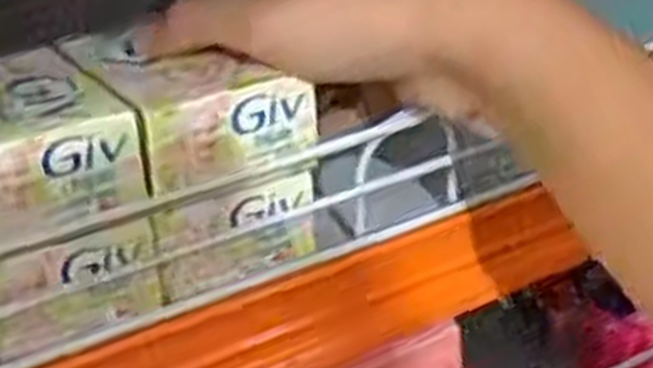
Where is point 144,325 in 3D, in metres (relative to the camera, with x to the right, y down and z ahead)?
(-0.058, 0.045, 0.373)

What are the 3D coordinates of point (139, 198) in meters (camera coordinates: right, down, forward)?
(-0.057, 0.004, 0.358)

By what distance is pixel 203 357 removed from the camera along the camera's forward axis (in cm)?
39.1

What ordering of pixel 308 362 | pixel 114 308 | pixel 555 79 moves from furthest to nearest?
1. pixel 308 362
2. pixel 114 308
3. pixel 555 79

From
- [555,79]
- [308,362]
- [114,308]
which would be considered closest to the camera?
[555,79]

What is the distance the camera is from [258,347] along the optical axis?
15.89 inches

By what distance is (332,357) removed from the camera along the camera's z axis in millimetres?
428

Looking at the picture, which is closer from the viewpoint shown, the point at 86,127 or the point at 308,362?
the point at 86,127

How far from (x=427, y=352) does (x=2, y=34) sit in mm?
197

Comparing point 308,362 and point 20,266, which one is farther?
point 308,362

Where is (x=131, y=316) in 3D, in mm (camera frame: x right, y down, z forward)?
(-62, 42, 370)

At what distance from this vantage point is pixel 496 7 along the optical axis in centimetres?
32.9

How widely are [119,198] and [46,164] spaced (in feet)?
0.08

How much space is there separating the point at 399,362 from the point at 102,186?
0.502ft

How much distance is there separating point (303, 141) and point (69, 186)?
0.08 meters

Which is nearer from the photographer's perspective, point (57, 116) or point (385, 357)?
point (57, 116)

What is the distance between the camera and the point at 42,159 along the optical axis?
13.34 inches

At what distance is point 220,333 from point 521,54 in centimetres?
14.0

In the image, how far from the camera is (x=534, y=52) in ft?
1.08

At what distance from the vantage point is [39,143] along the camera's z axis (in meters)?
0.34

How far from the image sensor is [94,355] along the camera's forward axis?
14.52 inches

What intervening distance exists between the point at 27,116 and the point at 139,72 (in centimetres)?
4.6

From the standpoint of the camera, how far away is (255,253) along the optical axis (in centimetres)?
38.5
